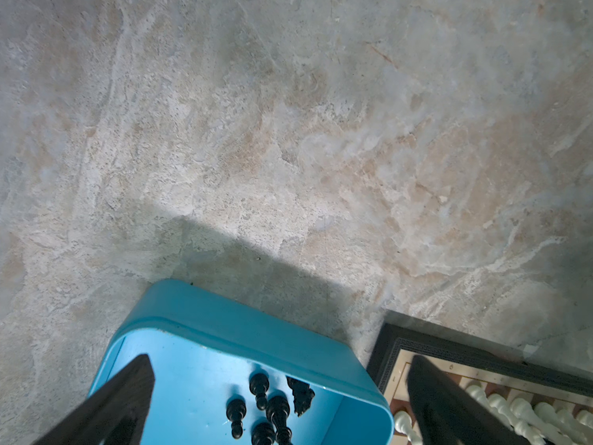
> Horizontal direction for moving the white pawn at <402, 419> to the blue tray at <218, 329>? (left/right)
left
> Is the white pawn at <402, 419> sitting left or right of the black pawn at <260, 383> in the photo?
right
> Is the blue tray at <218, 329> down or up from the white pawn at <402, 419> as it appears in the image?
up
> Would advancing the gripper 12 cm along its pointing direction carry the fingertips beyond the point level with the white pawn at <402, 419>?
yes
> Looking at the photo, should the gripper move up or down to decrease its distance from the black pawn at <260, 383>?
down
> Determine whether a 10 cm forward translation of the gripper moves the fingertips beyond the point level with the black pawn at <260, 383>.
yes
